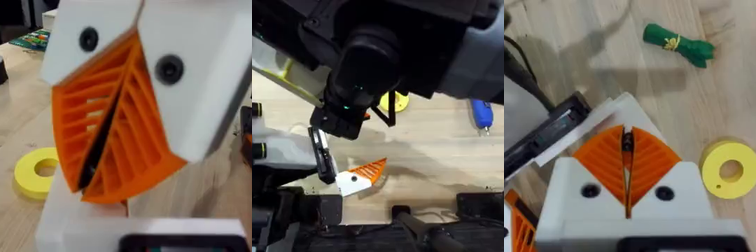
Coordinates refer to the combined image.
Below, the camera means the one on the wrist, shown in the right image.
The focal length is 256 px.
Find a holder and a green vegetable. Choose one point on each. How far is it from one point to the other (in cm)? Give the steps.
Holder: at (603, 115), depth ≈ 18.4 cm
Green vegetable: at (680, 43), depth ≈ 34.2 cm
Offset across the image ≈ 13.6 cm
Depth offset = 34.2 − 18.4 = 15.8 cm
Distance = √(offset across the image² + depth offset²) = √(13.6² + 15.8²) = 20.8 cm
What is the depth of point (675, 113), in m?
0.380
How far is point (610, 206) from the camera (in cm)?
11.1
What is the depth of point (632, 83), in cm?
37.0
